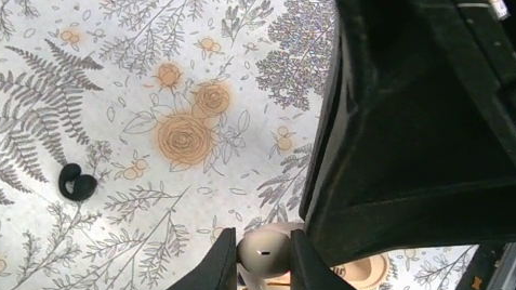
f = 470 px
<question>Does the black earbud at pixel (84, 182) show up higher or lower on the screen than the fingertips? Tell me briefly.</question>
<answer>In the photo, the black earbud at pixel (84, 182) appears higher than the fingertips.</answer>
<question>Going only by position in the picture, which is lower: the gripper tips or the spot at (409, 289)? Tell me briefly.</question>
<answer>In the picture, the spot at (409, 289) appears lower than the gripper tips.</answer>
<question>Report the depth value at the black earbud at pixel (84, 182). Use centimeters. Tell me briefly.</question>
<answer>I'd say 31.8 centimetres.</answer>
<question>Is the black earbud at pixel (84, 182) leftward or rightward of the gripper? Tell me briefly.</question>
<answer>Left, that's it.</answer>
